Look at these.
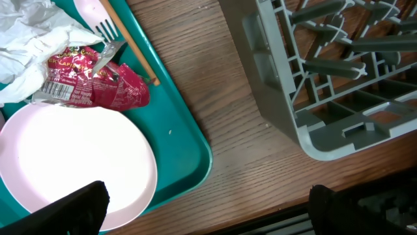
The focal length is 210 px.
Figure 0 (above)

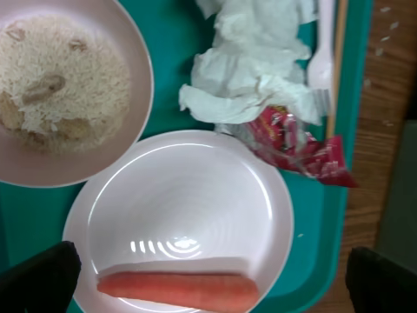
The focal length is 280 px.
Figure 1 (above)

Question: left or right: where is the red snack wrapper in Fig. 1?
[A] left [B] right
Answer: B

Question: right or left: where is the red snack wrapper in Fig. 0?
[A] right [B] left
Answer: B

